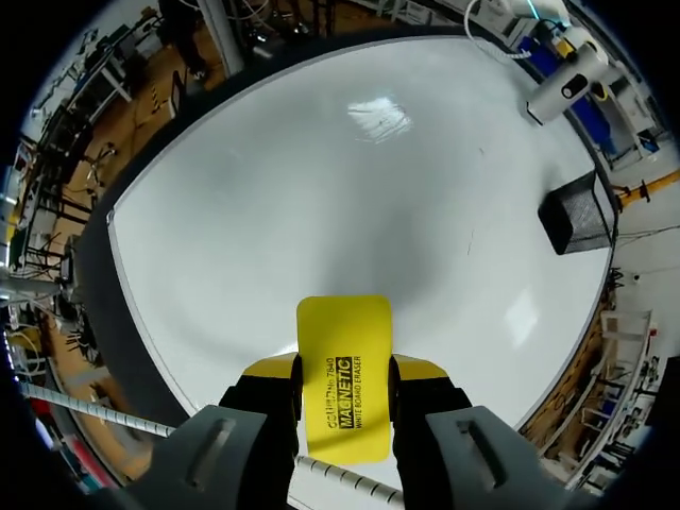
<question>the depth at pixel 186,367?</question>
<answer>16.8 cm</answer>
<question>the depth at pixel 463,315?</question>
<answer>18.6 cm</answer>
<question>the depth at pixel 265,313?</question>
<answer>17.9 cm</answer>
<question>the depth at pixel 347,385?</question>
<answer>9.7 cm</answer>
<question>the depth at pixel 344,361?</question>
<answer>10.0 cm</answer>
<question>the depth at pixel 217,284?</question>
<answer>18.0 cm</answer>
